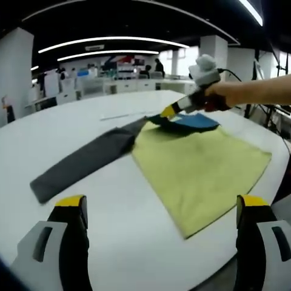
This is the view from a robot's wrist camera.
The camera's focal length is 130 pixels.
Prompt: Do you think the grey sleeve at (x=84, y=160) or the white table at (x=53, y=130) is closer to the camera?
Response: grey sleeve

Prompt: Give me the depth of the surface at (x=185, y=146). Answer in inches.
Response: 13

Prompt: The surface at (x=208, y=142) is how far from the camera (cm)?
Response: 34

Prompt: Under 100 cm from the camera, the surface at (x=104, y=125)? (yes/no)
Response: Yes.

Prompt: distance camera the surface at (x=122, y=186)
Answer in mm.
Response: 228

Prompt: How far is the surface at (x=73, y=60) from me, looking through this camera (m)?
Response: 4.66

